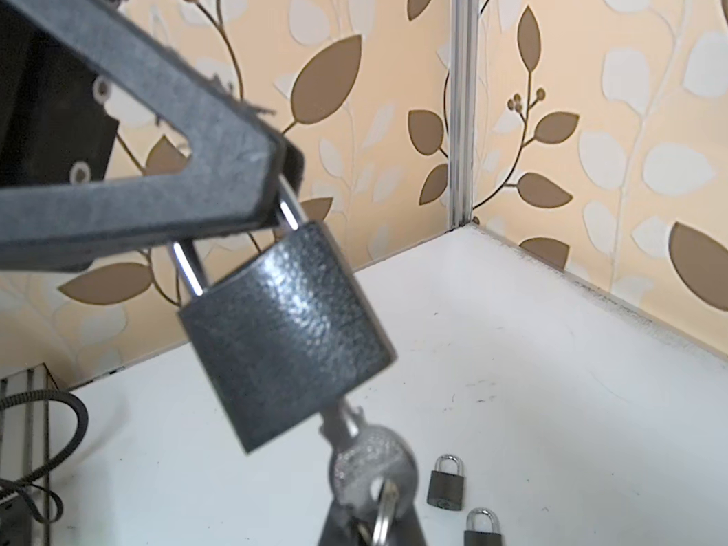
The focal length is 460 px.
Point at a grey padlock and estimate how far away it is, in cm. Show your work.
Position in the image: (286, 335)
Endpoints: (195, 353), (350, 270)
Span in pixels = sqrt((350 - 195)**2 + (353 - 270)**2) = 176 px
Actual span ~ 3.1 cm
Distance from the camera = focal length * actual span / span in pixels = 460 * 3.1 / 176 = 8.1 cm
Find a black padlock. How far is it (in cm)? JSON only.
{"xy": [447, 484], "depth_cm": 43.5}
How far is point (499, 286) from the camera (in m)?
0.712
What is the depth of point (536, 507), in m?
0.422
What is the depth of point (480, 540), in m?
0.391
